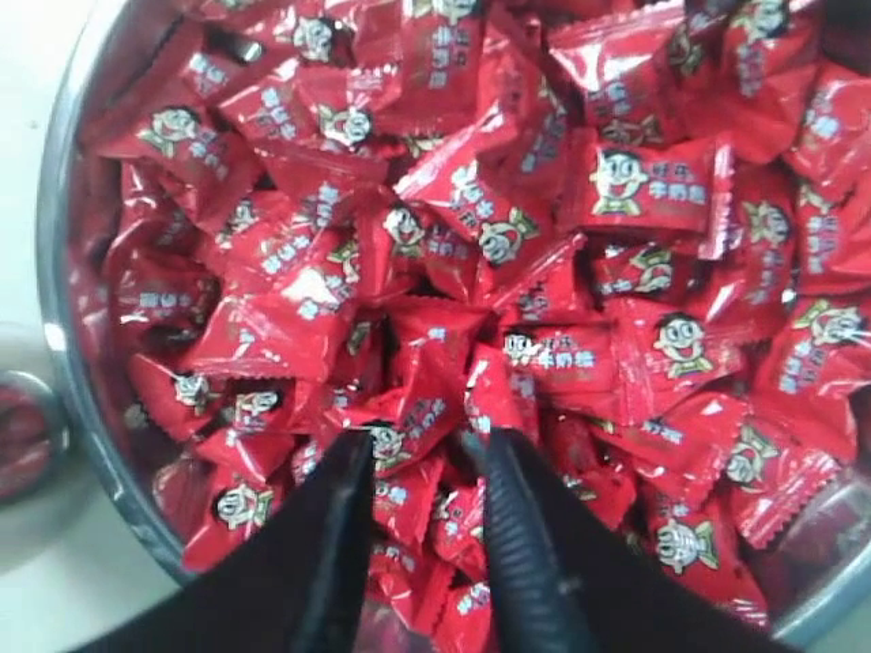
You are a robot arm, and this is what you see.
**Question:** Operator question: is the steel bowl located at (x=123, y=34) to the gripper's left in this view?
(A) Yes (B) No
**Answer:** A

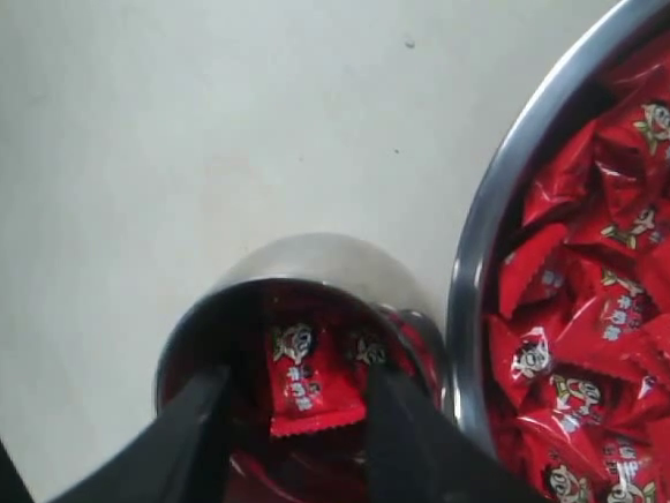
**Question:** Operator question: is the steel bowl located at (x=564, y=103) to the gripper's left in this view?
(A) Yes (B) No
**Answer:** B

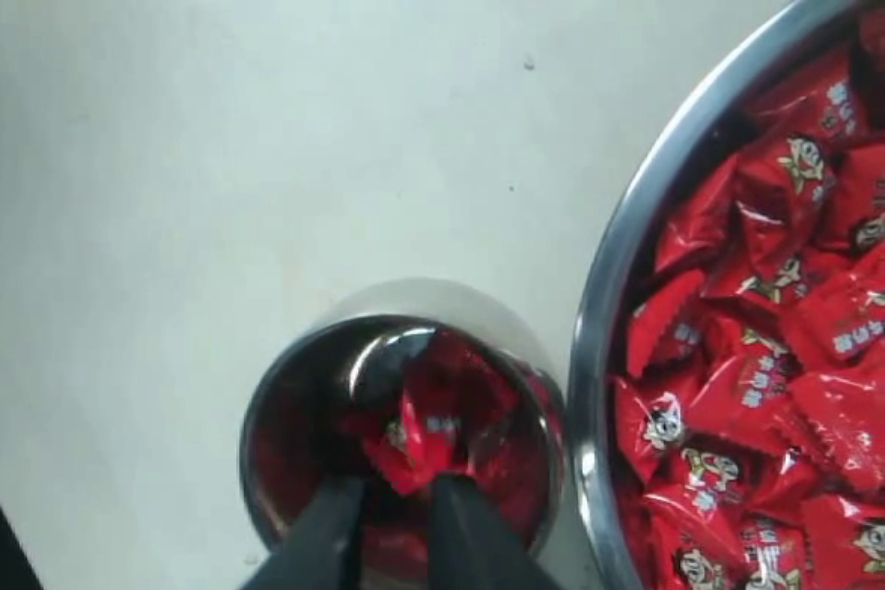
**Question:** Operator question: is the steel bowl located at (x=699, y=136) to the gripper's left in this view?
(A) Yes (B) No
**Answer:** B

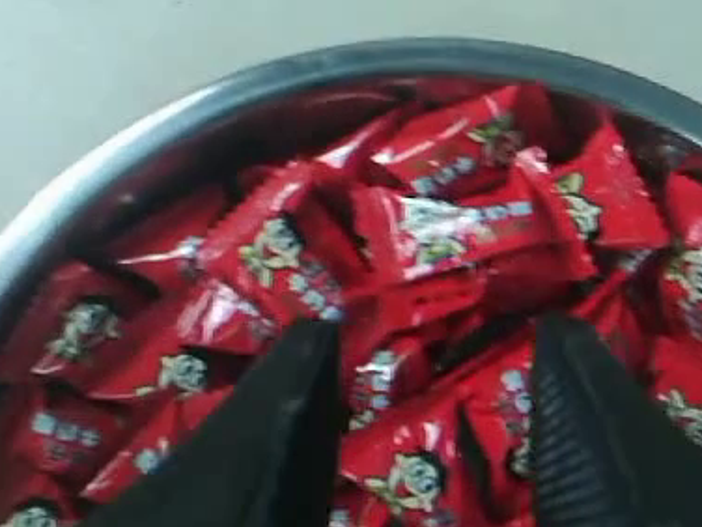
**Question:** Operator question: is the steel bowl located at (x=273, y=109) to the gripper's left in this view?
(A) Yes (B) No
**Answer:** A

